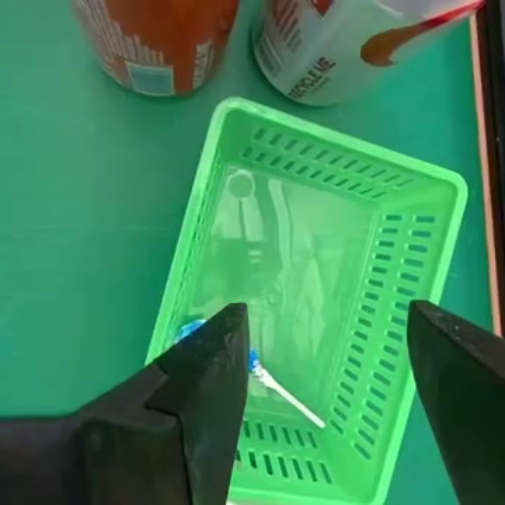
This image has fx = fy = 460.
In the pointing direction, the distance still to close between the jaws and the green basket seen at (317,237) is 13.3 cm.
